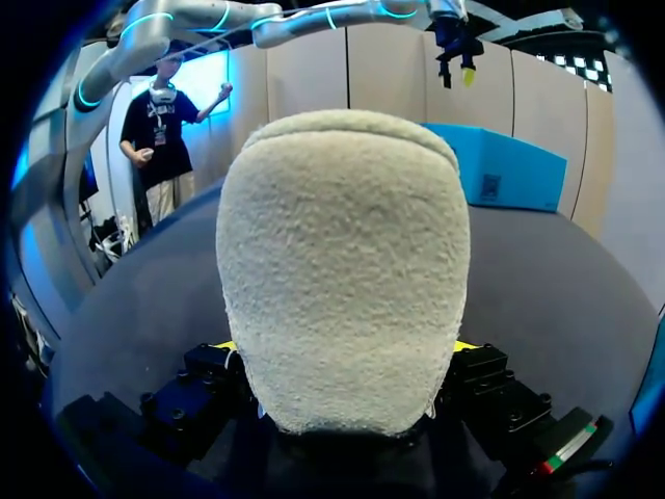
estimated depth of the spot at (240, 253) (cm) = 5
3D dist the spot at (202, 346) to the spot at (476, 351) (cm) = 11
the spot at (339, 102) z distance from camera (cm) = 128
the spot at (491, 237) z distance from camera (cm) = 25
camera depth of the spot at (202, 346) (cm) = 7
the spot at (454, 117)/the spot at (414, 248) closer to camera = spot at (414, 248)
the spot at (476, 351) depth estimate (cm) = 7
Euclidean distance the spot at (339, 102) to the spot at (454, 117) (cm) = 94
